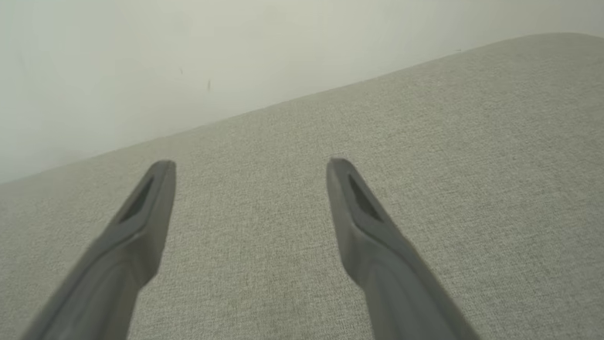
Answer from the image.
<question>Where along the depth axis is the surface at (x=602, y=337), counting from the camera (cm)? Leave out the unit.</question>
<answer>17.7</answer>
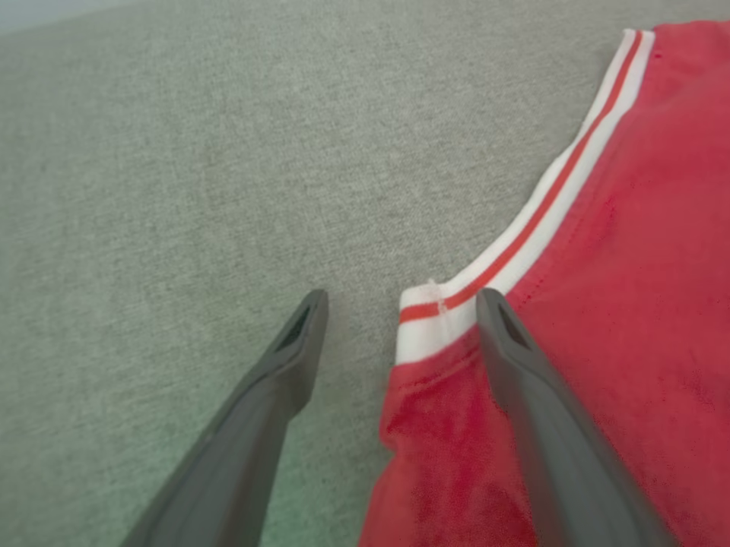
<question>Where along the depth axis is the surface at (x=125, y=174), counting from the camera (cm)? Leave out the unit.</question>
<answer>15.4</answer>
